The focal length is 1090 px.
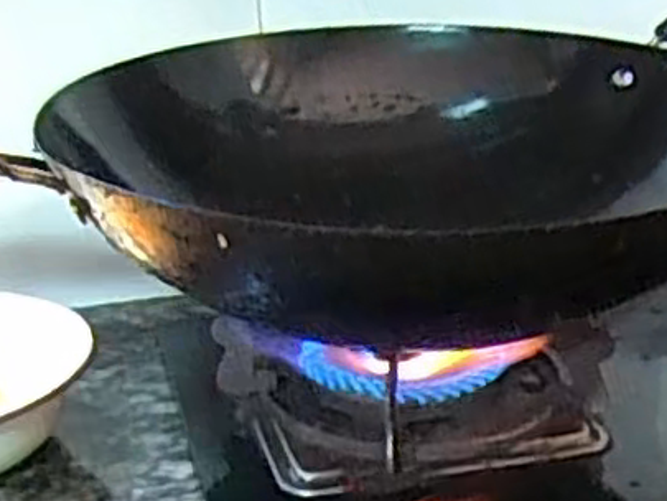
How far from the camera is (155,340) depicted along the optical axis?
78.3 centimetres

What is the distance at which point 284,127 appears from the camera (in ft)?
2.22

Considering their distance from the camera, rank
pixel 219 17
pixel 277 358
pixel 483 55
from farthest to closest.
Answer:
pixel 219 17
pixel 483 55
pixel 277 358

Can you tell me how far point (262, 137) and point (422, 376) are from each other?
181 mm

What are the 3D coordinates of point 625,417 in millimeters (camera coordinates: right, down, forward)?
(273, 158, 1041)

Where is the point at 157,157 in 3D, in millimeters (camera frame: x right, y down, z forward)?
(-106, -56, 651)

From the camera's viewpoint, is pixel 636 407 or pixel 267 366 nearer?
pixel 267 366

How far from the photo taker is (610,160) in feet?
2.30

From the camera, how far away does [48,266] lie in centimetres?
81.3

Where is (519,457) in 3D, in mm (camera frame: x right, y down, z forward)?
(101, 112, 595)

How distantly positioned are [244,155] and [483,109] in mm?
153

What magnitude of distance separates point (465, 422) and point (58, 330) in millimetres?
255

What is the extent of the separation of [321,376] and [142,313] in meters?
0.24

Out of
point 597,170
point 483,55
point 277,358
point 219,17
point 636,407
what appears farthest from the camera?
point 636,407

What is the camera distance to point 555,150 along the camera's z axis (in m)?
0.70

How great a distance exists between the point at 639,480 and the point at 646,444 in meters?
0.04

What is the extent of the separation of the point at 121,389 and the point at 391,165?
0.23 m

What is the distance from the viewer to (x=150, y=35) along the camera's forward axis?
878mm

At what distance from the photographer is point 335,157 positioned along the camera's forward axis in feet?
2.23

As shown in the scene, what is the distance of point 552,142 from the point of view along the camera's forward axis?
2.299 ft

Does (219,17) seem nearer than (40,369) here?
No

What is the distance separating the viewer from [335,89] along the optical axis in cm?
78.6
